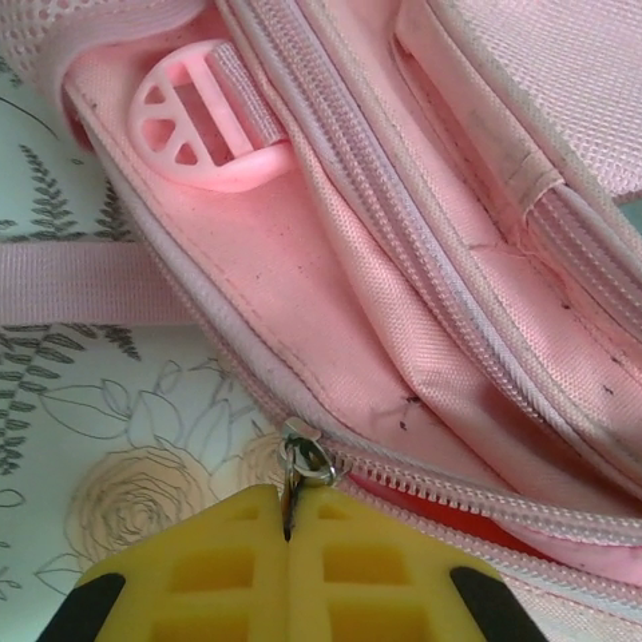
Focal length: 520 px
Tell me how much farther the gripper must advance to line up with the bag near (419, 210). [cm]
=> 3.5
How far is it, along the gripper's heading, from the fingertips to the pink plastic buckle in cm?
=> 5.8
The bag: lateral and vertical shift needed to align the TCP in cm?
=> right: 2.7; up: 4.6
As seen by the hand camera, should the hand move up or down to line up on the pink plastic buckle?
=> up
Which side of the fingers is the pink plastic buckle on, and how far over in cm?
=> left: 2.3
